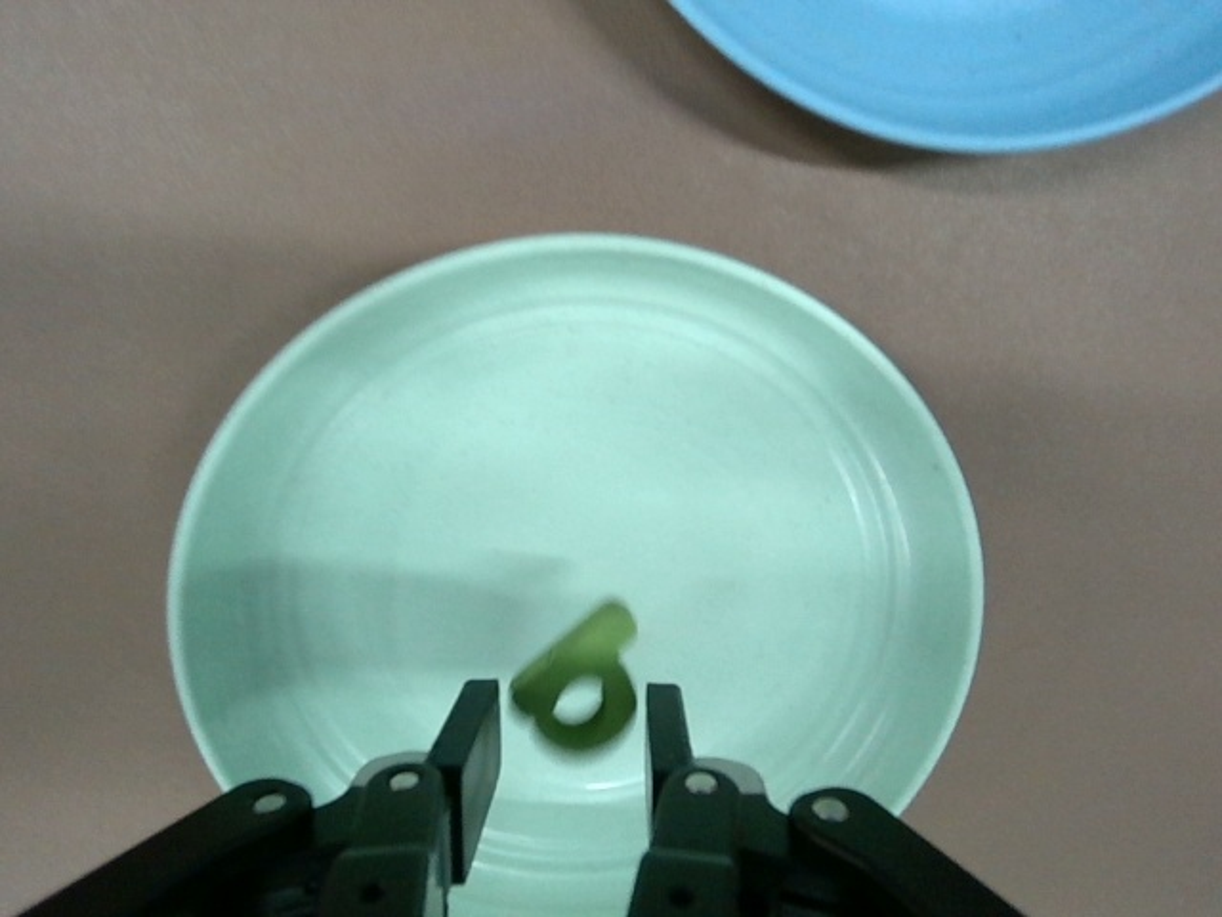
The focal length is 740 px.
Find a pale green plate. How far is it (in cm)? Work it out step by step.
Location: (541, 428)
Endpoints: (181, 514), (973, 525)
Apparent size = √((973 - 181)² + (525 - 514)²) = 792 px
True size ≈ 18.6 cm
Distance from the camera = focal length × true size / apparent size = 740 × 18.6 / 792 = 17.4 cm
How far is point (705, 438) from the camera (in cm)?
19.2
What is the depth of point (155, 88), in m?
0.165
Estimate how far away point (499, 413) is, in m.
0.182
